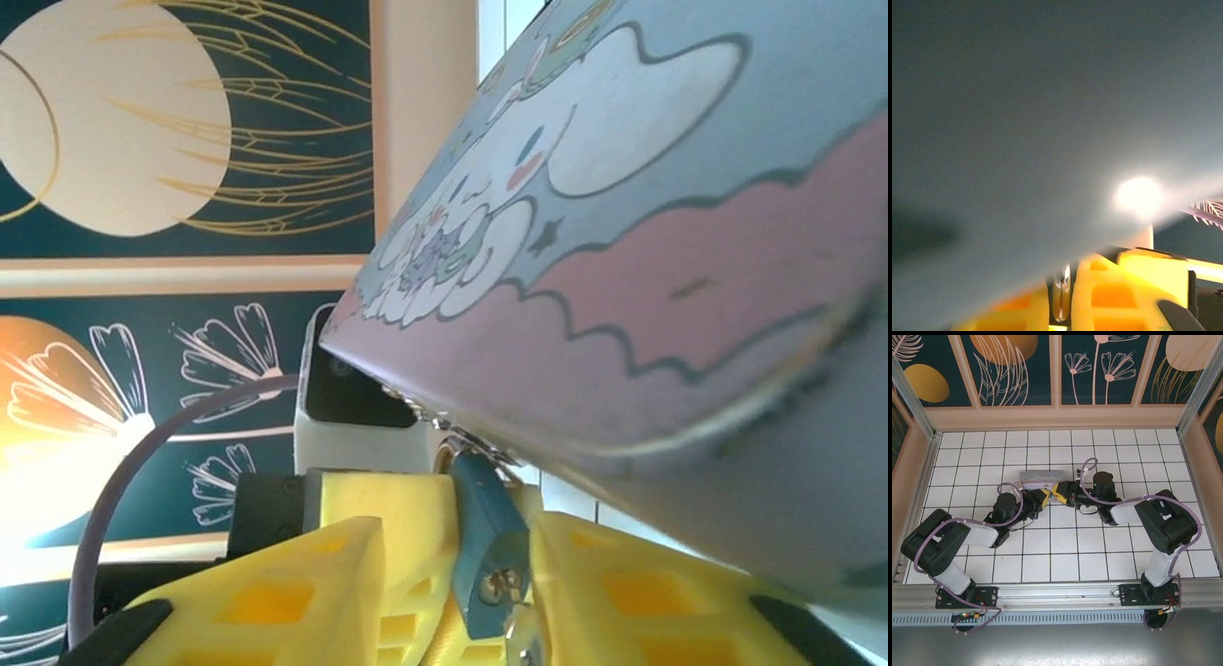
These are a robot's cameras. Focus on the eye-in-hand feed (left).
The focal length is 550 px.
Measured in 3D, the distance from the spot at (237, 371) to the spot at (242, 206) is 0.20 m.
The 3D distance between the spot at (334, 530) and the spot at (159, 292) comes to 0.65 m.
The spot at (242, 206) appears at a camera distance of 0.64 m.
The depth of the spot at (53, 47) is 0.58 m.
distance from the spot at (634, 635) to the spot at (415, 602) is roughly 0.06 m
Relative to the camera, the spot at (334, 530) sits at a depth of 0.08 m.
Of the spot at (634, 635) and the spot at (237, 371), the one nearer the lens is the spot at (634, 635).
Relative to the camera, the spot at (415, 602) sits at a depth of 0.11 m.
